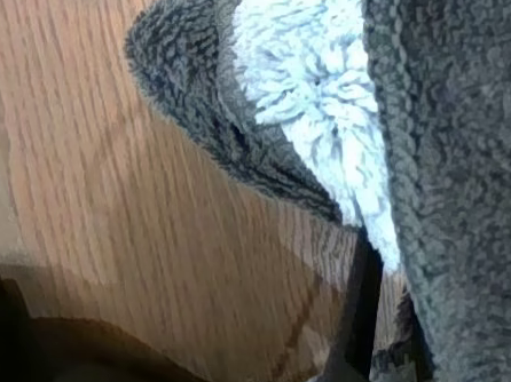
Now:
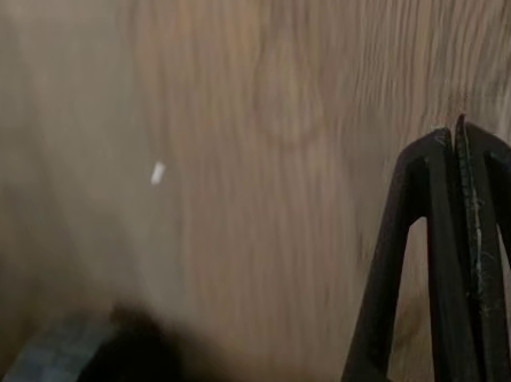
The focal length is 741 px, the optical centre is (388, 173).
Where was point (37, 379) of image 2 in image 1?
out of view
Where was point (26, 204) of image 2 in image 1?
out of view
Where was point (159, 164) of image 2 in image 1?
out of view
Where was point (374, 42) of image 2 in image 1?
out of view
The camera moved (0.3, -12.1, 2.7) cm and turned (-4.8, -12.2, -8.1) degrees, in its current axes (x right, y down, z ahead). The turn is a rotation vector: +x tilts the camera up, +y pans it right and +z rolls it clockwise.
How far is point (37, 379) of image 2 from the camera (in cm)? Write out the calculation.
Match in image 1: out of view, so can't triangulate
Estimated depth ≈ 45.4 cm
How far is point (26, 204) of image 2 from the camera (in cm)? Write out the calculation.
Match in image 1: out of view, so can't triangulate
Estimated depth ≈ 51.8 cm
